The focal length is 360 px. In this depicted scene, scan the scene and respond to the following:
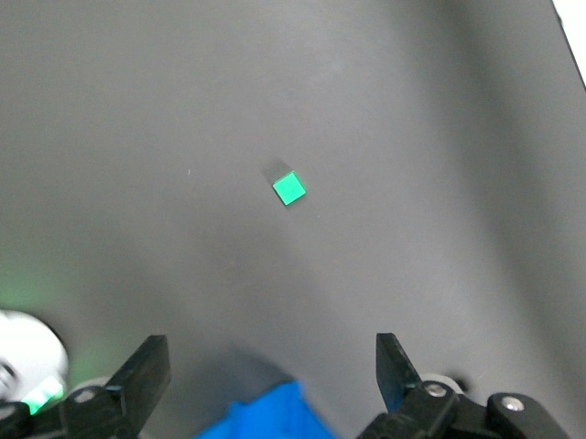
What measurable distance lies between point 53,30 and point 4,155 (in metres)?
0.21

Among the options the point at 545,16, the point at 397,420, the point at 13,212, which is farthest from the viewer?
the point at 13,212

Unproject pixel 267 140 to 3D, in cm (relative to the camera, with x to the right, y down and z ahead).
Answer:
(-4.2, -12.5, 53.5)

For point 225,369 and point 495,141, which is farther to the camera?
point 225,369

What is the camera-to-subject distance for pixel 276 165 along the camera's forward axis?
545 mm

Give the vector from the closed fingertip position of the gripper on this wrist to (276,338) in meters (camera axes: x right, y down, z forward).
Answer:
(-0.023, 0.141, 0.458)

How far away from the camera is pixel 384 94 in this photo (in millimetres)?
514

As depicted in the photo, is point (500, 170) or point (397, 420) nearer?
point (397, 420)

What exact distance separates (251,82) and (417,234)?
1.137 feet

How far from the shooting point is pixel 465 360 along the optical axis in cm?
62.6

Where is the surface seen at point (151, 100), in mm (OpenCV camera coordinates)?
(-214, -183, 523)

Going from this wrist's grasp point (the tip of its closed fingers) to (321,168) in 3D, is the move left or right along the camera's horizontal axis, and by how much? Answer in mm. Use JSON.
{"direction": "right", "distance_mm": 50}

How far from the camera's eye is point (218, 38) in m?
0.50

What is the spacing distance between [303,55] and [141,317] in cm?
50.6

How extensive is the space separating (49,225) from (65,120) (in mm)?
174

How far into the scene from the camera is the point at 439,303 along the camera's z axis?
0.60 metres

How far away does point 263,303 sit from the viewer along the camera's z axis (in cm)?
60.5

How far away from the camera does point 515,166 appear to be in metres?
0.54

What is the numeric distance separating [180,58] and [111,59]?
0.335 ft

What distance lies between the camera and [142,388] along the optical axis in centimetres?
12.5

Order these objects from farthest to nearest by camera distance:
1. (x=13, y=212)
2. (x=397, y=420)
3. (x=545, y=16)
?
(x=13, y=212) > (x=545, y=16) > (x=397, y=420)

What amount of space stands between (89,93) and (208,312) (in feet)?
1.28

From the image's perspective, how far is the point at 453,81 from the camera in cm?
50.7

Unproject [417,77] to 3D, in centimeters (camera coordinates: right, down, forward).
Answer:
(17.5, -21.0, 50.7)

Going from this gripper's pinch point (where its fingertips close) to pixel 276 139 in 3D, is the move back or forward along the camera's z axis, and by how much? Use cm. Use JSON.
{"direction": "forward", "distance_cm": 37.1}

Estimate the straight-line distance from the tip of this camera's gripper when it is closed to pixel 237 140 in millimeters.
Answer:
424
